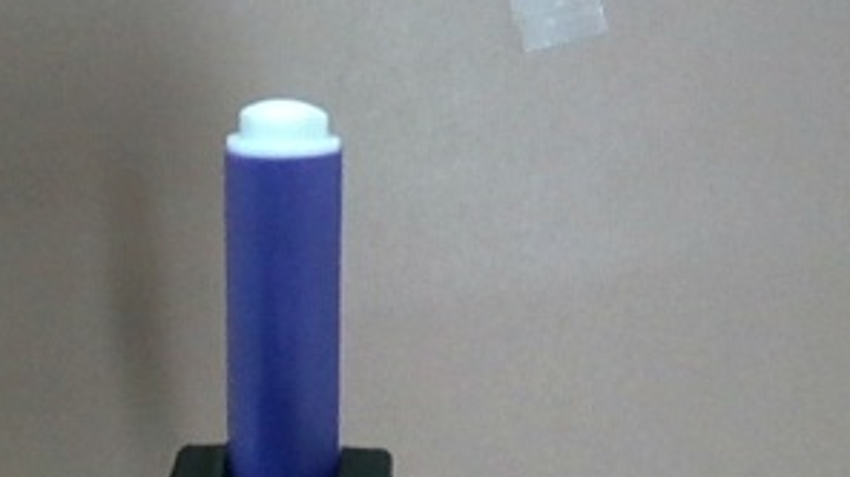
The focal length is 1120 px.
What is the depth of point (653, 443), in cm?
38.0
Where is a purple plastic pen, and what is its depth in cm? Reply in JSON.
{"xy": [279, 153], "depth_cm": 14.6}
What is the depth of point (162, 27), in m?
0.363
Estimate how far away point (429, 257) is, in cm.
37.2
